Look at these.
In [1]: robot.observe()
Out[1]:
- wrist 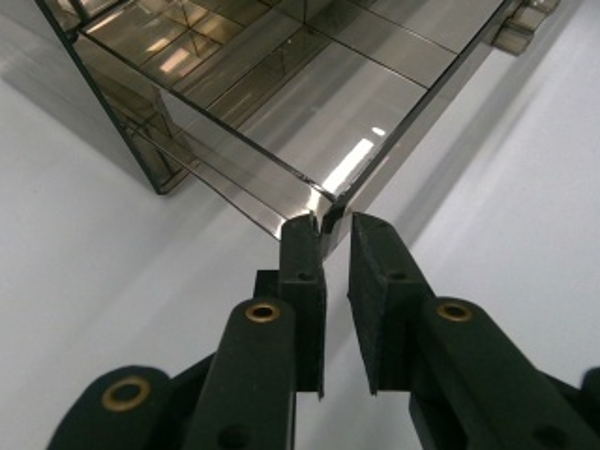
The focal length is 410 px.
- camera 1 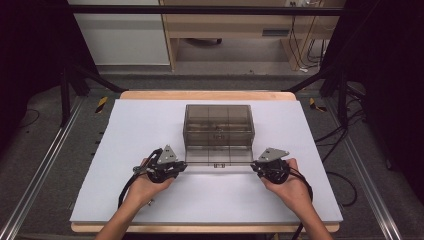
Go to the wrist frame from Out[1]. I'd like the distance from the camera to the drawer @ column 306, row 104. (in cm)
19
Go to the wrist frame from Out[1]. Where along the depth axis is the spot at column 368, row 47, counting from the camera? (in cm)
21
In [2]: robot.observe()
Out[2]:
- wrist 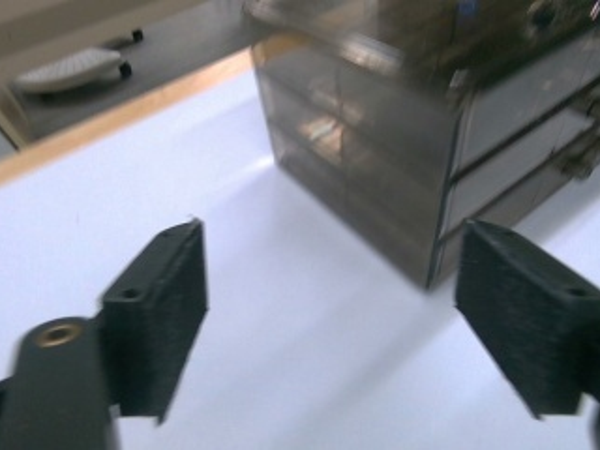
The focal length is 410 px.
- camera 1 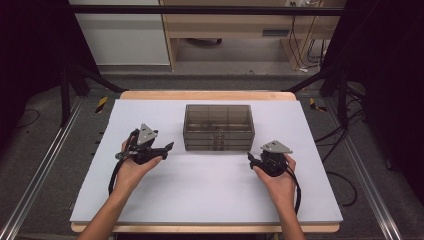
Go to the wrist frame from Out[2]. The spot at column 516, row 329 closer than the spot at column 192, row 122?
Yes
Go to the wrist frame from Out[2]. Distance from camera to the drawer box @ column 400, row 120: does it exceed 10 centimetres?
Yes
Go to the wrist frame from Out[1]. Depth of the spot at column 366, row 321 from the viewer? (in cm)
9
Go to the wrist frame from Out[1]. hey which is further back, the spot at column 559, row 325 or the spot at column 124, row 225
spot at column 124, row 225
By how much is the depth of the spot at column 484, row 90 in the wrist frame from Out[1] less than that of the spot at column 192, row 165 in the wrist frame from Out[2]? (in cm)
10
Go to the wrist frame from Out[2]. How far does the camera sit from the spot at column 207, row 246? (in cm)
23
